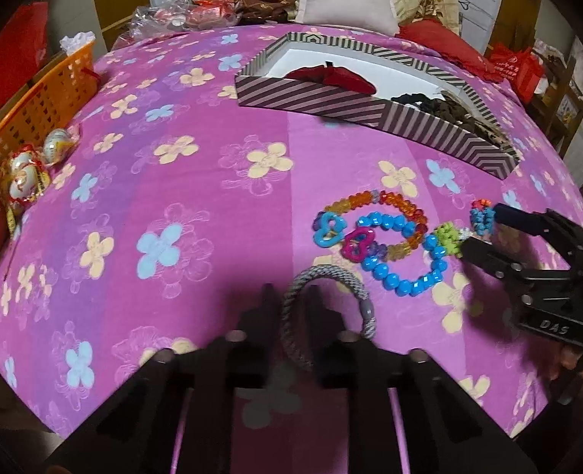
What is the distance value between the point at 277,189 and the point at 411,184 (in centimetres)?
11.1

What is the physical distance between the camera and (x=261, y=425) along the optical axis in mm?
94

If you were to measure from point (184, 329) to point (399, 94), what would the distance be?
35.1 cm

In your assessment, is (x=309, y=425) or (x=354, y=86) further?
(x=354, y=86)

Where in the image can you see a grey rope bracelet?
(326, 315)

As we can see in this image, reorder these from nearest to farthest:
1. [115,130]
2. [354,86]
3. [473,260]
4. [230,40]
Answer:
[473,260] → [354,86] → [115,130] → [230,40]

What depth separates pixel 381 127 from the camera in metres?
0.202

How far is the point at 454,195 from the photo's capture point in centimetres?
17.4

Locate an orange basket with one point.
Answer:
(45, 98)

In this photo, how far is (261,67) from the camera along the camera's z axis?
235 mm

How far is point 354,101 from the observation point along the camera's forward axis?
0.184m

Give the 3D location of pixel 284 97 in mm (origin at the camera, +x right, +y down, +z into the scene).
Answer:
(-7, -135, 200)

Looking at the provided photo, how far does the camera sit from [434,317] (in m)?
0.124

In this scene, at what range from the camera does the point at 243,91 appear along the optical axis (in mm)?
200

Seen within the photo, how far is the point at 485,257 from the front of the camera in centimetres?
11.8

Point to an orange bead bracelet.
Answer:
(399, 213)

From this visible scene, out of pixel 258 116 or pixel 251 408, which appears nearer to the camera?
pixel 251 408

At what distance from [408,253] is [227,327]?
0.119m

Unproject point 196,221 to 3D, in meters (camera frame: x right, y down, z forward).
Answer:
(-0.064, -0.011, 0.151)

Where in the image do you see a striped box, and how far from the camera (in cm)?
(368, 109), 18.8 cm

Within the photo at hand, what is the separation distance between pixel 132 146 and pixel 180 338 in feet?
0.649

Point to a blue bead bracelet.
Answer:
[391, 281]
